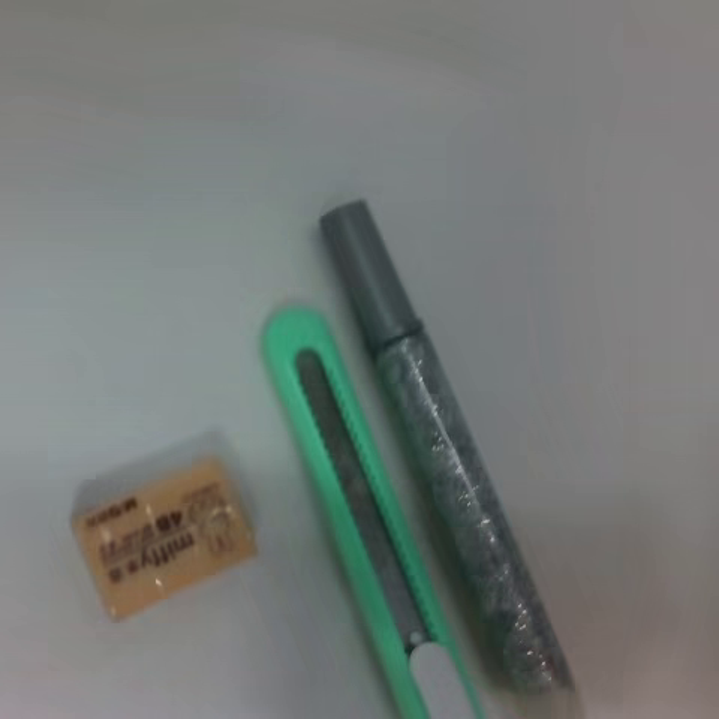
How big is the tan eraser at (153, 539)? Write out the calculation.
Real size ≈ 3.2 cm
Edges: (88, 568), (241, 502)
Size in the image = √((241 − 88)² + (568 − 502)²) = 167 px
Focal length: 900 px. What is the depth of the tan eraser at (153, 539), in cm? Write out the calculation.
Distance from the camera = focal length × real size ÷ size in the image = 900 × 3.2 ÷ 167 = 17.2 cm
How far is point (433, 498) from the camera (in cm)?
19.7
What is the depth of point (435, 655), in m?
0.186
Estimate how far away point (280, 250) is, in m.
0.208
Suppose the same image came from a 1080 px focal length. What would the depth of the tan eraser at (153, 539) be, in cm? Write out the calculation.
Distance from the camera = focal length × real size ÷ size in the image = 1080 × 3.2 ÷ 167 = 20.7 cm
